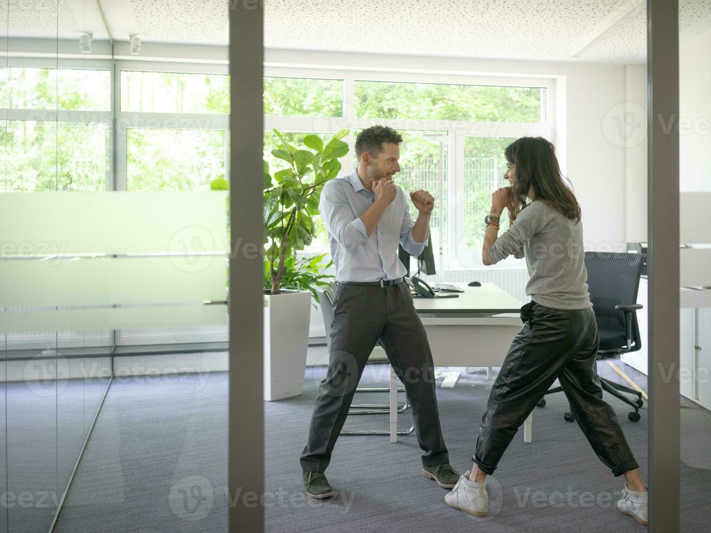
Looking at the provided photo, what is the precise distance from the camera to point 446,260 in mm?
5918

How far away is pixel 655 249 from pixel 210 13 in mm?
1487

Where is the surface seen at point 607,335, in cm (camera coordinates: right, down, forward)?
(143, 39, 335)

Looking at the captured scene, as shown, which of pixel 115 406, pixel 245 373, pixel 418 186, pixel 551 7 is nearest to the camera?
pixel 245 373

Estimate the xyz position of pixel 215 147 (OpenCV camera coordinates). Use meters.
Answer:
(-0.41, -0.35, 1.75)

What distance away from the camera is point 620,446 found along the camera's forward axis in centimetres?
214

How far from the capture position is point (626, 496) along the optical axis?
219 centimetres

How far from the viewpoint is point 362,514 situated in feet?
7.41

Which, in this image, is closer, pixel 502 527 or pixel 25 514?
pixel 25 514

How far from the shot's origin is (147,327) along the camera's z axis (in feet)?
5.91

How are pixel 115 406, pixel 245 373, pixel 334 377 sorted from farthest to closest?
pixel 334 377 → pixel 115 406 → pixel 245 373

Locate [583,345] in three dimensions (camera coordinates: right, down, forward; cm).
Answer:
(84, 29, 218)

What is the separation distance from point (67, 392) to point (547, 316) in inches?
66.5

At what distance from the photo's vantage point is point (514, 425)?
7.07ft

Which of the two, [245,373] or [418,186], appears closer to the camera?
[245,373]

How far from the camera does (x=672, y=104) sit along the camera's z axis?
1791 mm

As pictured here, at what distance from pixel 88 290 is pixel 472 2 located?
348 cm

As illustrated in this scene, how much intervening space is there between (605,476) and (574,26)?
3.63 meters

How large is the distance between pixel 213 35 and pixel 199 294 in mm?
746

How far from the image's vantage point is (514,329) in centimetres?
307

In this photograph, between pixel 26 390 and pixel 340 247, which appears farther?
pixel 340 247

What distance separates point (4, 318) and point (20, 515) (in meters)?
0.57

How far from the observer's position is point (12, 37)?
169 centimetres
